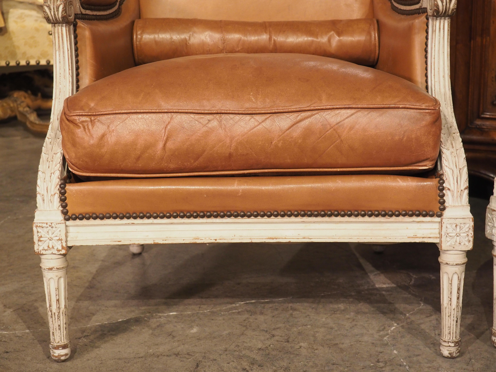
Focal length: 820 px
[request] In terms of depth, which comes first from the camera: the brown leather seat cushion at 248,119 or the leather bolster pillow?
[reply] the brown leather seat cushion
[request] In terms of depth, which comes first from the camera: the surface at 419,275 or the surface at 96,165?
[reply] the surface at 96,165
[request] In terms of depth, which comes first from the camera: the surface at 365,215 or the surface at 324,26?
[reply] the surface at 365,215
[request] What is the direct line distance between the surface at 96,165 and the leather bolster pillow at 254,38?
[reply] 0.49 meters
